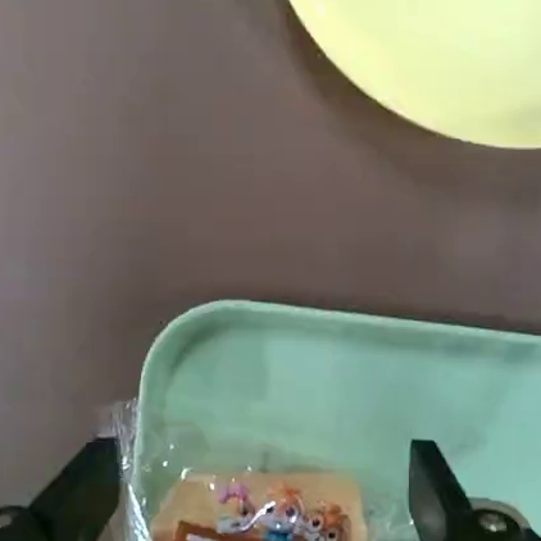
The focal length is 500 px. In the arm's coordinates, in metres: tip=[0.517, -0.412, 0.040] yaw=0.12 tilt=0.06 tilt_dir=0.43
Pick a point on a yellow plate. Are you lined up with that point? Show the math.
Yellow plate: at (512, 59)
Going straight down, the gripper lands at: (268, 403)
Gap right in the picture ≈ 0.090 m
Gap up in the picture ≈ 0.130 m
Picture right, in the arm's axes = (cos(yaw), sin(yaw)) = (cos(0.12), sin(0.12)) = (0.993, 0.120)
Picture up, in the arm's axes = (-sin(yaw), cos(yaw)) = (-0.120, 0.993)
Move = gap right × picture right + gap up × picture up = 0.090 × (0.993, 0.120) + 0.130 × (-0.120, 0.993) = (0.074, 0.140) m
New position = tip + move = (0.517, -0.412) + (0.074, 0.140) = (0.591, -0.272) m
Length of the move = √(0.074² + 0.140²) = 0.158 m
Lined up (within 0.02 m)? 0.158 ≥ 0.02, so no
